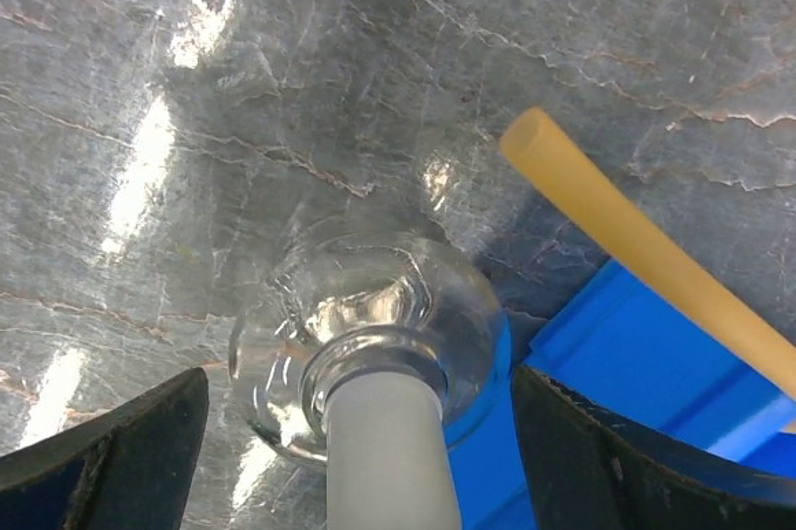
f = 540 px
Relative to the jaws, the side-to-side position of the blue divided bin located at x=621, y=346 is 8.4 centimetres right.
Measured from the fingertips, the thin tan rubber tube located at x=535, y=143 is 9.4 centimetres away.
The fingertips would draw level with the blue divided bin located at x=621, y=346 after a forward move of 2.0 centimetres.
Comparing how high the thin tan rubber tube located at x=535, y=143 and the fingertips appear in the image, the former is higher.
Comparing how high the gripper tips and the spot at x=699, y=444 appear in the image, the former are higher.
